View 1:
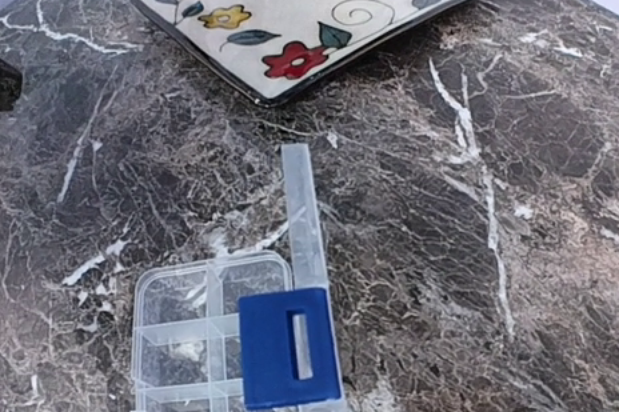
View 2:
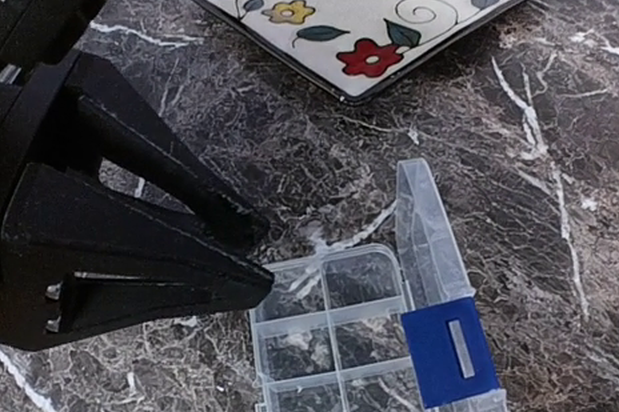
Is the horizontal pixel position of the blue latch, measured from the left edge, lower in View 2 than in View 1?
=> No.
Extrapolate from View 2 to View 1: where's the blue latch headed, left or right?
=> Left.
